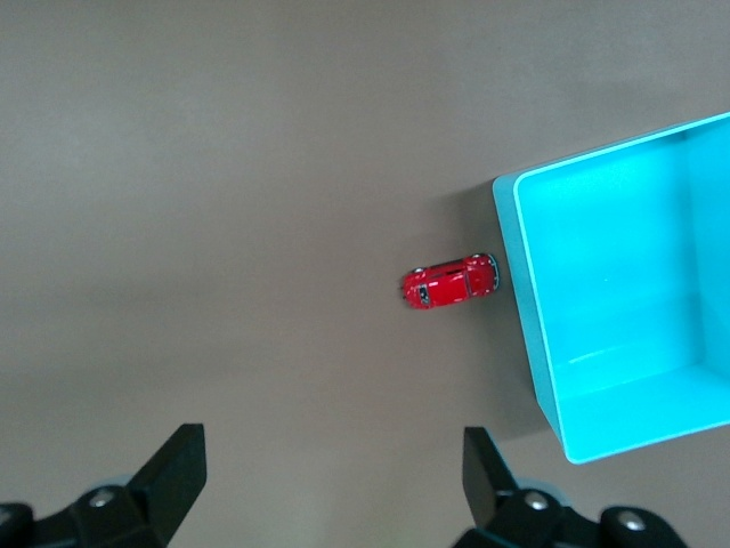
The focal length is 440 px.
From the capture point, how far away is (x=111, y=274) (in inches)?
19.96

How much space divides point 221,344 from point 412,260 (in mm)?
251

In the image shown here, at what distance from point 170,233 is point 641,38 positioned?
0.55 metres

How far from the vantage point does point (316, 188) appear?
48.9 cm

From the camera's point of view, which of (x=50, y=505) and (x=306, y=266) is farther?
(x=50, y=505)

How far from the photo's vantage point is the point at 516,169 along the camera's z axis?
0.49m

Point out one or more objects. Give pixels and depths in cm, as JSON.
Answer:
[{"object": "toy", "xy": [448, 283], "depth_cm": 49.3}, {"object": "box", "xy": [593, 285], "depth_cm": 53.0}]

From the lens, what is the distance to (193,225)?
495mm

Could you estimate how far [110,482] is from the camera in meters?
0.58

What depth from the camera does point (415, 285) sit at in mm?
500

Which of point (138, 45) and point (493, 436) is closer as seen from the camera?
point (138, 45)

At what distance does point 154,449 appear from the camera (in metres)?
0.57

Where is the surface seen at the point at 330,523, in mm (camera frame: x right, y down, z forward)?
(-52, 346, 614)

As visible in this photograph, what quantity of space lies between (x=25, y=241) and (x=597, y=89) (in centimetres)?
65.3

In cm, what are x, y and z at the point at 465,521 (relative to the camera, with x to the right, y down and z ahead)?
(13.9, 34.7, 62.1)

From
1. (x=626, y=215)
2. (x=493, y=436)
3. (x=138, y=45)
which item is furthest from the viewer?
(x=493, y=436)

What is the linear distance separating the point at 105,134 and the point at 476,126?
39.7 centimetres

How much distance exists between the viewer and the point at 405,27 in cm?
44.8
